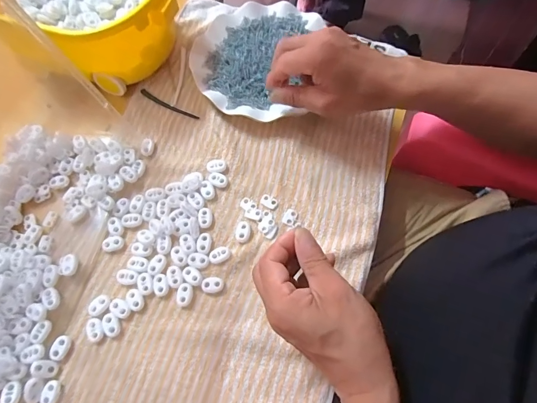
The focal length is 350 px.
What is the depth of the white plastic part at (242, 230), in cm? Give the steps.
Edges: (243, 220), (243, 243)
True span ~ 2.4 cm
Span in the image = 243 - 220 = 23 px
Depth = focal length * true span / span in the image = 350 * 2.4 / 23 = 36.5 cm
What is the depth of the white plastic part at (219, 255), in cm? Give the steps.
Edges: (209, 255), (230, 255)
True span ~ 2.2 cm
Span in the image = 230 - 209 = 21 px
Depth = focal length * true span / span in the image = 350 * 2.2 / 21 = 36.7 cm
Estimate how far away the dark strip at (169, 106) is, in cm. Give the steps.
Edges: (140, 90), (198, 119)
True span ~ 8.3 cm
Span in the image = sqrt((198 - 140)**2 + (119 - 90)**2) = 65 px
Depth = focal length * true span / span in the image = 350 * 8.3 / 65 = 44.7 cm
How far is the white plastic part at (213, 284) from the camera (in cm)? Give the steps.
Edges: (201, 285), (224, 285)
True span ~ 2.3 cm
Span in the image = 224 - 201 = 23 px
Depth = focal length * true span / span in the image = 350 * 2.3 / 23 = 35.0 cm
